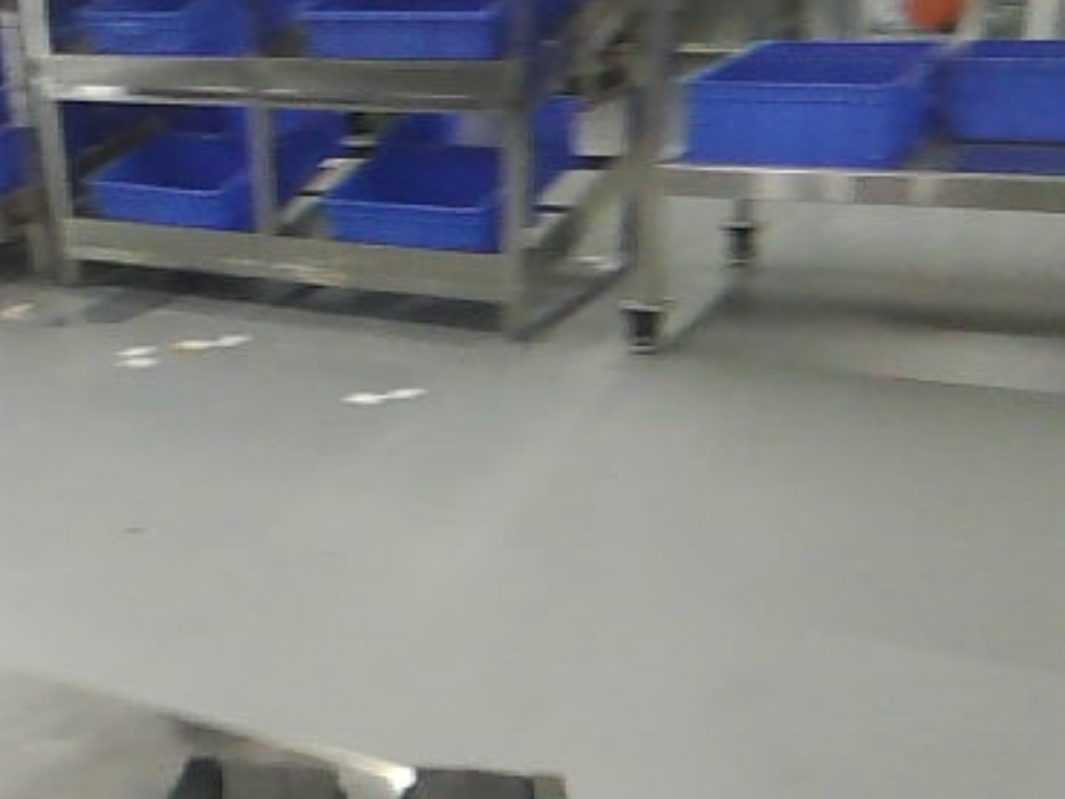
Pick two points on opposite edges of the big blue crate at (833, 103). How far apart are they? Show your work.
Physical size ≈ 45.4 cm
Endpoints: (688, 103), (927, 103)
Size in pixels = 927 - 688 = 239 px
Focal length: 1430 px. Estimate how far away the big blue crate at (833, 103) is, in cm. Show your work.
Depth = focal length · physical size / size in pixels = 1430 · 45.4 / 239 = 271.6 cm
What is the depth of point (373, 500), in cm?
239.1
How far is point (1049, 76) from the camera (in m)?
2.721
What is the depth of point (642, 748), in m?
1.697
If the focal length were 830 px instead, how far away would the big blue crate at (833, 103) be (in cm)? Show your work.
Depth = focal length · physical size / size in pixels = 830 · 45.4 / 239 = 157.7 cm
